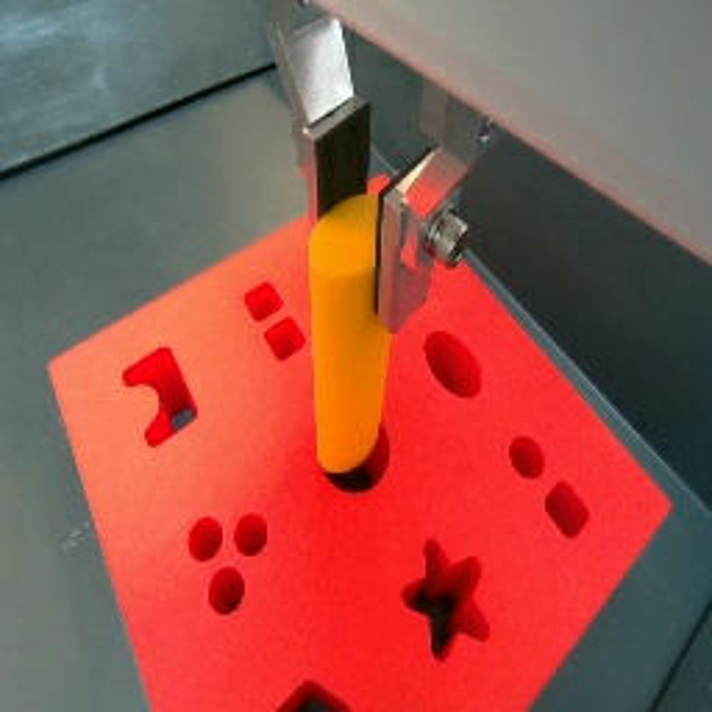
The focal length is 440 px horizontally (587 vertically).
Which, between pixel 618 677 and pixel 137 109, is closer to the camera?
pixel 618 677

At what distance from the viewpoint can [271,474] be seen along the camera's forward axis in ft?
0.68

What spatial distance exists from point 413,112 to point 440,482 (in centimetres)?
24.8

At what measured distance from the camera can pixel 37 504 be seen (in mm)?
244

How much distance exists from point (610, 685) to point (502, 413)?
0.12 metres

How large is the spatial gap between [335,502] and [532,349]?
133 mm

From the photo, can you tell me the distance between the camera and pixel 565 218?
286 millimetres

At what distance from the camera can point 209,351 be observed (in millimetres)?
235

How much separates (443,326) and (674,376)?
0.14 meters

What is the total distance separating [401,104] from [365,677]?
0.32 m

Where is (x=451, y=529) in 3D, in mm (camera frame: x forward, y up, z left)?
(199, -60, -48)

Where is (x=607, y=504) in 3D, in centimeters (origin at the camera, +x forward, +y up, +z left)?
(20.8, -5.4, -12.6)

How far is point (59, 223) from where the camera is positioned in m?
0.34

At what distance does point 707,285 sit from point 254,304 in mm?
255

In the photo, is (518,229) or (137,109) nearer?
(518,229)

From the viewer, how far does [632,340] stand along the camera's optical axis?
274 millimetres

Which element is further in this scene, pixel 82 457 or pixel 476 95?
pixel 82 457

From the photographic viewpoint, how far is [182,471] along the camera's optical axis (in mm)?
204

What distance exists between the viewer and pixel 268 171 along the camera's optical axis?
15.04 inches

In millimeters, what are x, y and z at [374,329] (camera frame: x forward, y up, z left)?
(146, 7, -9)

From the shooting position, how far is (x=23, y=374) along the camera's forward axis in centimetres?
28.0

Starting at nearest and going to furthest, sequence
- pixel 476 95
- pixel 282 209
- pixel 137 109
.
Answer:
1. pixel 476 95
2. pixel 282 209
3. pixel 137 109

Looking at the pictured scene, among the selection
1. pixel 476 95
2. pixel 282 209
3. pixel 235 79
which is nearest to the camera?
pixel 476 95
